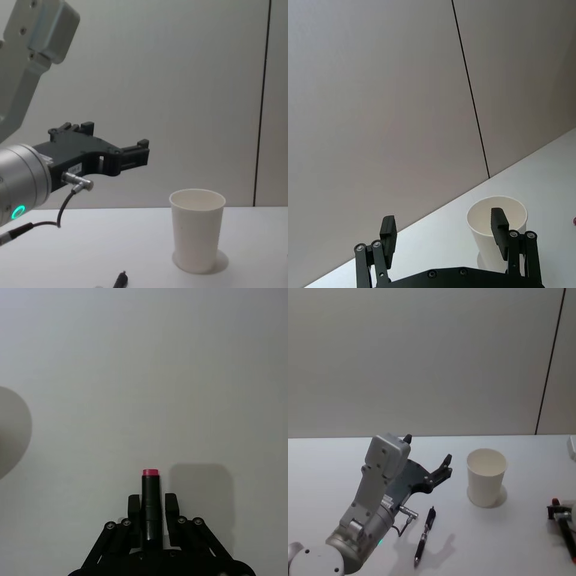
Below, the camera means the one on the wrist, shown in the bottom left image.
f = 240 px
Depth-wise, of the point at (151, 468) and the point at (99, 326), the nearer is the point at (151, 468).
The picture puts the point at (216, 335) at a depth of 22.7 centimeters.
From the lens, the point at (13, 550) is about 16.7 centimeters away.
The point at (122, 376) sits 21.1 centimeters from the camera.
The distance from the camera to the point at (279, 514) comes out to 18.0 centimeters.
The point at (149, 431) has a depth from the camera of 19.7 centimeters.
